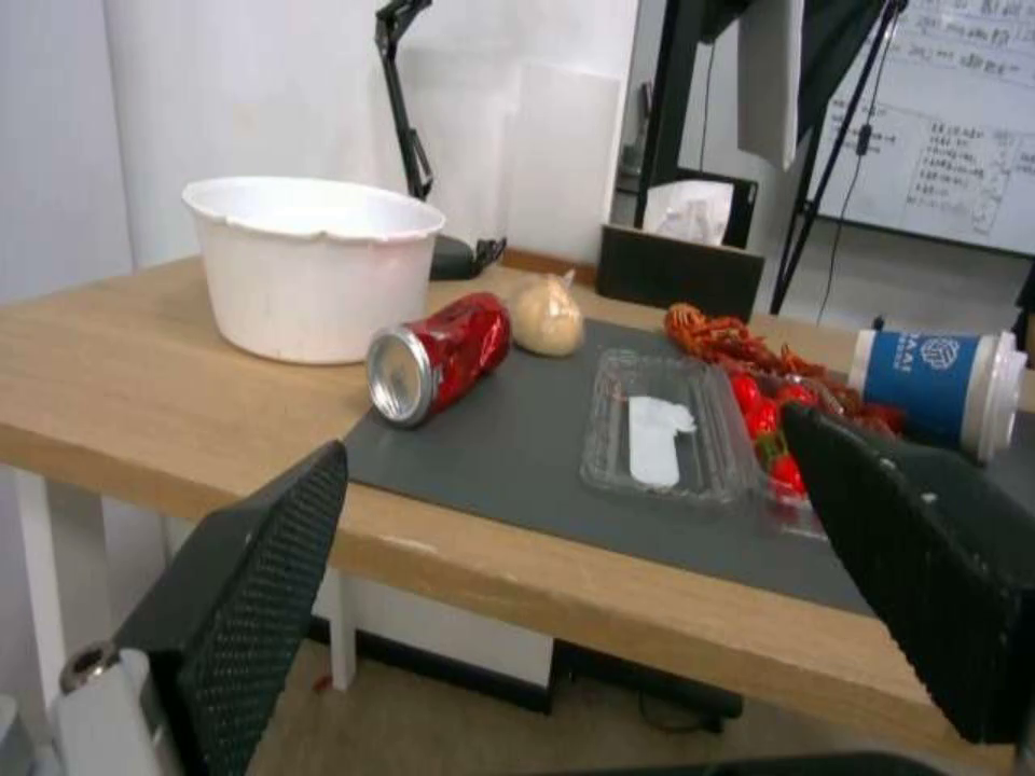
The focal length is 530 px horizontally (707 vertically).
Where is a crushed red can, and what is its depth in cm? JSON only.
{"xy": [426, 362], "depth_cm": 36.1}
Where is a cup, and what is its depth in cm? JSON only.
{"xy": [954, 384], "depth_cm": 46.3}
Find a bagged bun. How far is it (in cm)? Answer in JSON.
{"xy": [543, 310], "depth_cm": 52.4}
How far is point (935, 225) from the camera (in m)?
2.324
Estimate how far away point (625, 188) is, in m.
1.843
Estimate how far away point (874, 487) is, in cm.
9.2
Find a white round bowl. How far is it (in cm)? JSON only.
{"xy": [314, 262], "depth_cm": 40.6}
